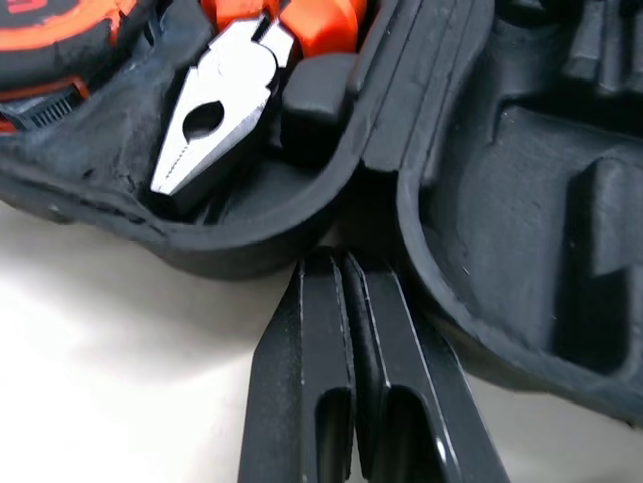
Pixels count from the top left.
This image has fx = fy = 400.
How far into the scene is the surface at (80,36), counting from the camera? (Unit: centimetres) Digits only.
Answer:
9.0
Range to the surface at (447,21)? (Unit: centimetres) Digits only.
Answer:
9.6
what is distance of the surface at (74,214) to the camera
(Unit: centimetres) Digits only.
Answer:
7.5
